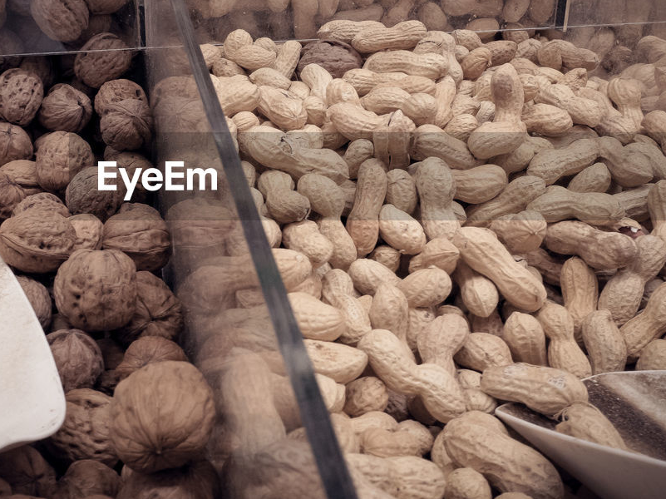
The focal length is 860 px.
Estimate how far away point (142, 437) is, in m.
0.270
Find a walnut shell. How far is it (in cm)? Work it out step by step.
Location: (163, 416)
Edges: (137, 471), (186, 363)
Size in the image = √((186 − 137)² + (471 − 363)²) = 119 px
True size ≈ 3.8 cm
Depth = focal length × true size / size in the image = 860 × 3.8 / 119 = 27.5 cm
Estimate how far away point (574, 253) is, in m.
0.400
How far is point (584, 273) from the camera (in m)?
0.391
